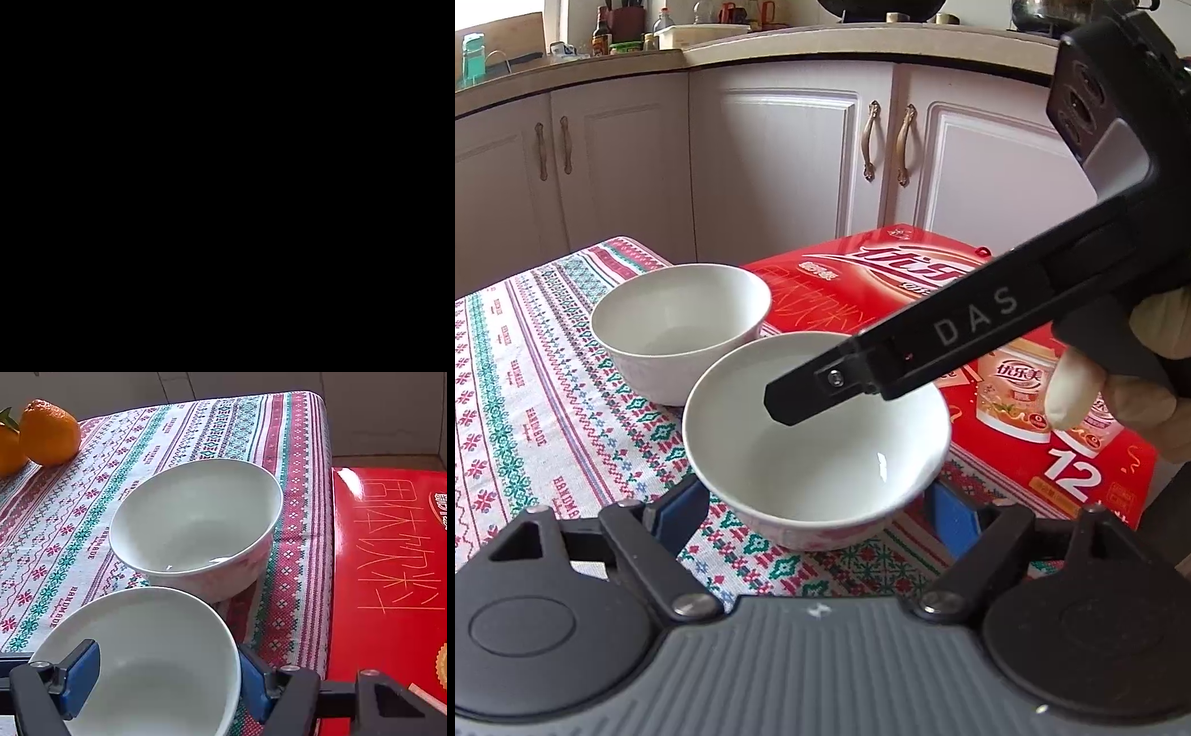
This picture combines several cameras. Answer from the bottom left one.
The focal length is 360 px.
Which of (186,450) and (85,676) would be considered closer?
(85,676)

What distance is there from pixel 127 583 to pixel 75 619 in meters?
0.100

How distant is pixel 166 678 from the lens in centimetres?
16.0

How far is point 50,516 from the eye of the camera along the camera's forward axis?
357mm

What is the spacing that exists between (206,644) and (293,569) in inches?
4.30

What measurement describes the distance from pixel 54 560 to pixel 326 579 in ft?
0.750

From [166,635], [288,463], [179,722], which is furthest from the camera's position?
[288,463]

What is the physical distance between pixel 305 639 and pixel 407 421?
101.0 centimetres

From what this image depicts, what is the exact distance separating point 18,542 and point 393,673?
0.356 meters

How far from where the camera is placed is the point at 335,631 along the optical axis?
0.216 meters

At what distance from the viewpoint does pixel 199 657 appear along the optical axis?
155 millimetres

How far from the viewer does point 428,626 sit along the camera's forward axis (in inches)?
8.01

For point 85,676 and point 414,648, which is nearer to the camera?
point 85,676

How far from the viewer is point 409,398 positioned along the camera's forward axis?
89.7 cm

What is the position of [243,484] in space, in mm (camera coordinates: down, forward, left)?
(-48, 249, -14)

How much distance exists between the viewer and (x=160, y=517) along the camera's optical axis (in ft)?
0.860

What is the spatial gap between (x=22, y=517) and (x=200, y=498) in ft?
0.771

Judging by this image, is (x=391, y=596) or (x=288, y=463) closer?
(x=391, y=596)

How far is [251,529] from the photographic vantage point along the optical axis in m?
0.246

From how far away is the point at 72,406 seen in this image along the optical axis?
1.077m

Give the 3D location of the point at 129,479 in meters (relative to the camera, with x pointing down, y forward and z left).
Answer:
(-0.079, 0.373, 0.098)

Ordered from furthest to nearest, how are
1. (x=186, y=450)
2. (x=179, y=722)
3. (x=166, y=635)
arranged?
(x=186, y=450), (x=166, y=635), (x=179, y=722)

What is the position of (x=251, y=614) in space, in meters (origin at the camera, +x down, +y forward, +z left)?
(0.037, 0.224, -0.018)
